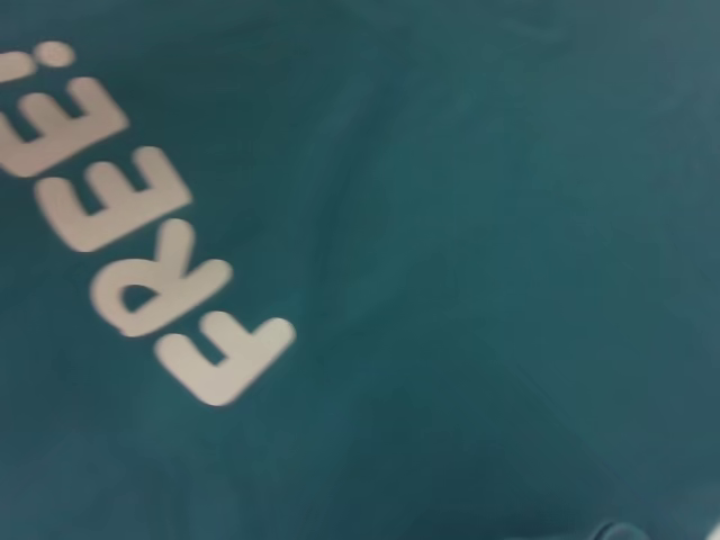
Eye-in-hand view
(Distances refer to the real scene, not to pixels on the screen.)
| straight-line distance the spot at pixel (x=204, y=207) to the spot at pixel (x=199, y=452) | 104 millimetres |
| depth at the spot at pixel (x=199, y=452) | 252 millimetres |
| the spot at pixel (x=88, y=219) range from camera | 276 millimetres |
